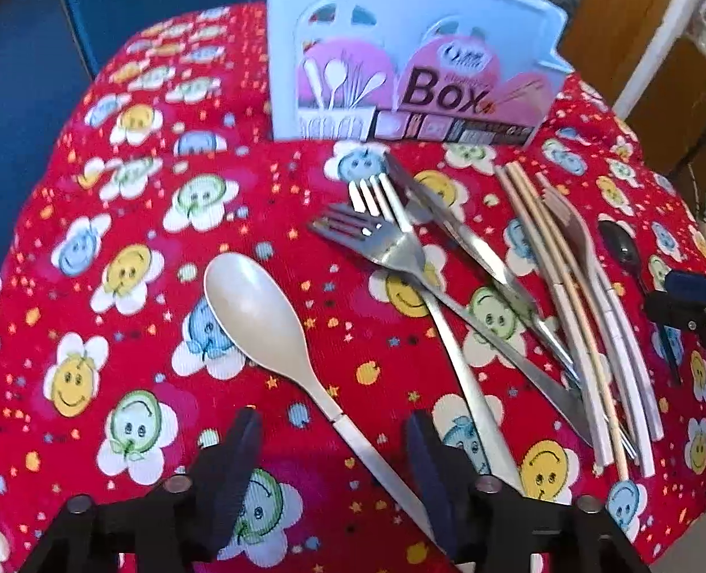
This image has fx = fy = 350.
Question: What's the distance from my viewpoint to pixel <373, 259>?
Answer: Its depth is about 14.8 cm.

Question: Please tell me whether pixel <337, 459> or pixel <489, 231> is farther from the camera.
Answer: I think pixel <489, 231>.

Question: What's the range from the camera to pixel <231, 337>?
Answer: I'd say 12.8 cm.

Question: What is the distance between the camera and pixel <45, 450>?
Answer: Estimated at 9.8 cm.

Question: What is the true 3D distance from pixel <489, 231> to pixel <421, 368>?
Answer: roughly 8.5 cm

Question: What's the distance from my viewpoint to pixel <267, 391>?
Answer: 12.6 cm.

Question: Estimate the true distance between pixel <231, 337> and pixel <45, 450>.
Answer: My estimate is 10.6 cm.

